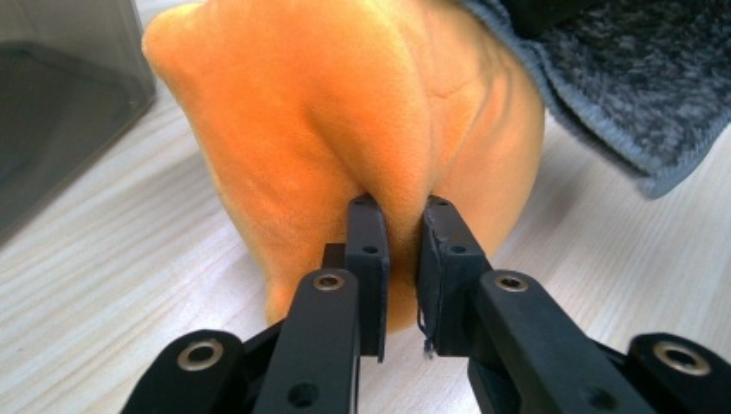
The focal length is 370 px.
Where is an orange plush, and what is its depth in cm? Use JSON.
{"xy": [350, 99], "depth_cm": 8.4}
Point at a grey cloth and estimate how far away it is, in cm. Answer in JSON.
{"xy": [628, 66], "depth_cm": 12.0}
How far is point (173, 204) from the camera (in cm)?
17.8
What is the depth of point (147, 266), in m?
0.159
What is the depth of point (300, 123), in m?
0.093
